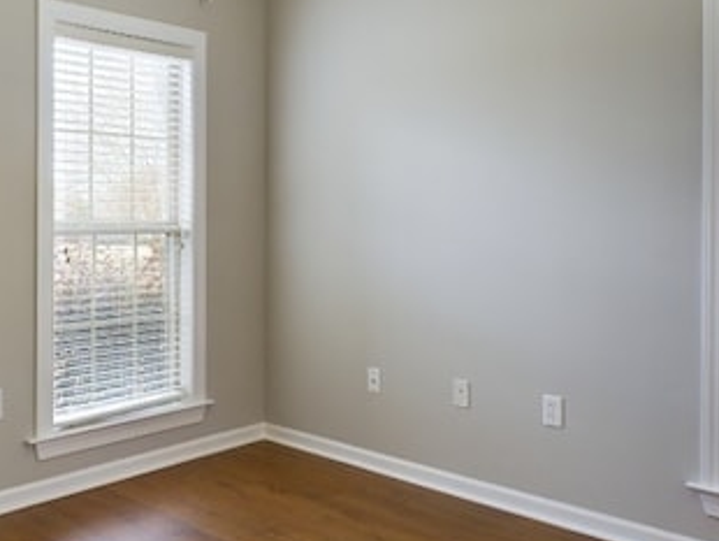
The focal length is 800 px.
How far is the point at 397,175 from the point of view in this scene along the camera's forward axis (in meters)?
3.89

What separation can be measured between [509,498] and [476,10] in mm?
2117

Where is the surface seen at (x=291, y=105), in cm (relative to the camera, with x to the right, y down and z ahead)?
(-38, -90, 429)

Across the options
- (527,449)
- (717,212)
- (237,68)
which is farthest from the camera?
(237,68)

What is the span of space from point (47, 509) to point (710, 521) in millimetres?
2556

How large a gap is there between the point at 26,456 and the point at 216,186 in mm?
1608

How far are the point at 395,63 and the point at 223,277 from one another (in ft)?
4.64

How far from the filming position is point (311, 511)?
3473mm

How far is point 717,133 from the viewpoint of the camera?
2.98 m

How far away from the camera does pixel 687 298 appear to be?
3113 mm

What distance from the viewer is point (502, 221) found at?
3.57 m

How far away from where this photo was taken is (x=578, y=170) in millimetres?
3341

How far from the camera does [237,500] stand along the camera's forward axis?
11.7 ft

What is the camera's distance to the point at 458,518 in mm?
3484

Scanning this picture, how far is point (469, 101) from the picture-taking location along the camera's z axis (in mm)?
3635

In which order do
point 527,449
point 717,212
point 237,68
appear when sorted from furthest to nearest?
point 237,68
point 527,449
point 717,212

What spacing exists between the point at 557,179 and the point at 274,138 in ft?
5.39

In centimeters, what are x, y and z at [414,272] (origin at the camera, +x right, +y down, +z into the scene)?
(24, 0, 386)

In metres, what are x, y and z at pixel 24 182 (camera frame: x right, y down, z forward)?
(-1.44, -0.38, 3.27)

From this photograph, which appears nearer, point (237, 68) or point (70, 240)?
point (70, 240)

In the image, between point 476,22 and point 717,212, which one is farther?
point 476,22

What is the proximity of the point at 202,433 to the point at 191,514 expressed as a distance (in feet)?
2.72

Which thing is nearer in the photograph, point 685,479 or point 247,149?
point 685,479
